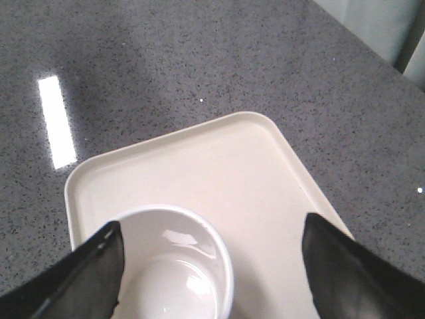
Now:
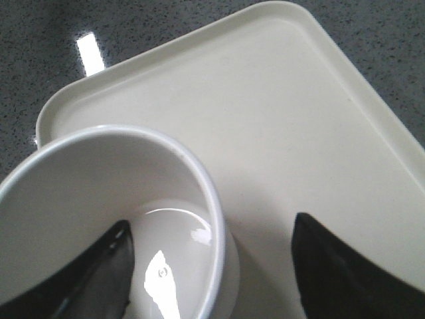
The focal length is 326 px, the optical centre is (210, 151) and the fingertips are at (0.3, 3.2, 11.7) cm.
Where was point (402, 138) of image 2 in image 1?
[332, 216]
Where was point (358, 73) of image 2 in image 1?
[306, 169]
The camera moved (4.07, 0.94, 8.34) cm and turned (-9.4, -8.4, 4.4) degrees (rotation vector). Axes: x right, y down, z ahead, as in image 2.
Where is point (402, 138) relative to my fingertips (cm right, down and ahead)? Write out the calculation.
Match in image 1: (332, 216)
Lens distortion: small, but the shift is too small to rely on once the turn is undone
Depth ≈ 19.5 cm
Right of the camera ≈ 11.3 cm
Down from the camera ≈ -0.8 cm
From the fingertips = (right, down, depth) - fingertips = (11.3, -0.8, 19.5) - (0.3, 3.2, 11.7) = (11.0, -4.0, 7.8) cm
Between the fingers? no
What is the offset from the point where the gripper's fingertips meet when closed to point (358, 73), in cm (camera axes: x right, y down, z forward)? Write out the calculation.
Match in image 1: (306, 169)
Lens distortion: small
Without the rotation = (306, 169) rotated by (9.4, 8.4, -4.4) degrees = (361, 105)
Parallax in y = 105 - 73 = 32 px
Pixels from centre = 105 - 151 = -46 px
Depth = (focal length × move down - pixels from centre × move ahead) / parallax = (326 × 0.94 - (-46) × 8.34) / 32 = (306.44 - (-383.64)) / 32 = 690.08 / 32 = 21.6 cm
Right of the camera = (x - centre x) × depth / focal length = (358 - 210) × 21.6 / 326 = 9.8 cm
Down from the camera = (y - centre y) × depth / focal length = (73 - 151) × 21.6 / 326 = -5.2 cm
From the fingertips = (right, down, depth) - fingertips = (9.8, -5.2, 21.6) - (0.3, 3.2, 11.7) = (9.5, -8.4, 9.9) cm
Between the fingers? no
